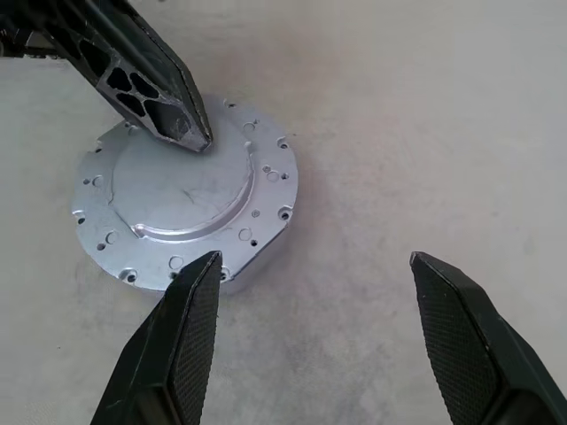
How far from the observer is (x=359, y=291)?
173 mm

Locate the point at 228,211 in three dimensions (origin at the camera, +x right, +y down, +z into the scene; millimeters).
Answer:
(-19, 0, 132)

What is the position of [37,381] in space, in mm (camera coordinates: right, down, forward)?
(-106, 74, 150)

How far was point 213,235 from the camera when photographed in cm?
13.2

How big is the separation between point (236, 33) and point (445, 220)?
0.195 metres

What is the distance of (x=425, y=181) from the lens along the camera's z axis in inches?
7.89

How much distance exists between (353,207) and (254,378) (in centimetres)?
10.0

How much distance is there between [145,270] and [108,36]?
78 mm

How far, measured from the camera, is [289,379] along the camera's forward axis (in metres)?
0.155

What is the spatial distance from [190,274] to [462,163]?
0.608 ft

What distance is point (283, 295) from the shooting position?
0.170 metres

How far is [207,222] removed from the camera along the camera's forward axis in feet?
0.425

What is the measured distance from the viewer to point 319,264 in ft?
0.582

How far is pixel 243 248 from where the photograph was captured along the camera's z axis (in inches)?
5.20

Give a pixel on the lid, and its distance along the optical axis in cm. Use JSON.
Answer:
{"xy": [177, 190], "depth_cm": 13.6}

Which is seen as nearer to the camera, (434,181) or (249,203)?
(249,203)

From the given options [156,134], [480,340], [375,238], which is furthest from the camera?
[375,238]
